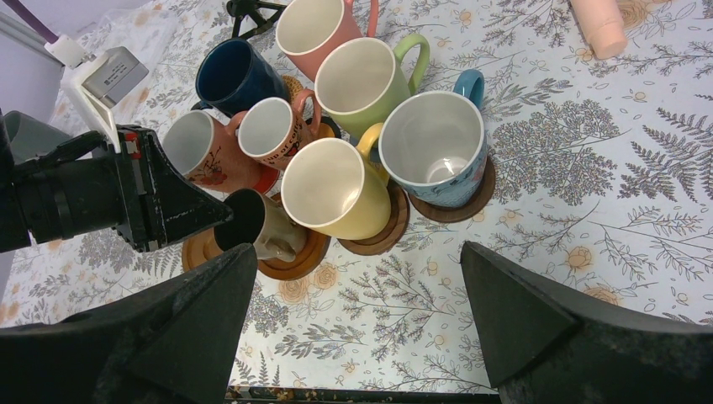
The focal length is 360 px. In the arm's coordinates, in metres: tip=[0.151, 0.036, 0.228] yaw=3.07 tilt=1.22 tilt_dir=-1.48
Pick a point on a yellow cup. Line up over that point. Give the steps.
Yellow cup: at (335, 194)
Going straight down, the gripper lands at: (454, 290)
Offset right in the image ≈ -0.110 m
Offset up in the image ≈ 0.100 m
Image right, in the arm's axes = (cos(yaw), sin(yaw)) = (cos(3.07), sin(3.07)) = (-0.997, 0.072)
Image up, in the arm's axes = (-sin(yaw), cos(yaw)) = (-0.072, -0.997)
Move = offset right × image right + offset up × image up = -0.110 × (-0.997, 0.072) + 0.100 × (-0.072, -0.997) = (0.102, -0.108) m
Goal = tip + move = (0.151, 0.036) + (0.102, -0.108) = (0.253, -0.072) m
Length of the move = √(0.102² + (-0.108)²) = 0.149 m
Lined up before moving (within 0.02 m)? 0.149 ≥ 0.02, so no
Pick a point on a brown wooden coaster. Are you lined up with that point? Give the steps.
Brown wooden coaster: at (444, 215)
Going straight down, the gripper lands at: (454, 290)
Offset right in the image ≈ -0.004 m
Offset up in the image ≈ 0.074 m
Image right, in the arm's axes = (cos(yaw), sin(yaw)) = (cos(3.07), sin(3.07)) = (-0.997, 0.072)
Image up, in the arm's axes = (-sin(yaw), cos(yaw)) = (-0.072, -0.997)
Move = offset right × image right + offset up × image up = -0.004 × (-0.997, 0.072) + 0.074 × (-0.072, -0.997) = (-0.001, -0.074) m
Goal = tip + move = (0.151, 0.036) + (-0.001, -0.074) = (0.150, -0.038) m
Length of the move = √((-0.001)² + (-0.074)²) = 0.074 m
Lined up (within 0.02 m)? 0.074 ≥ 0.02, so no
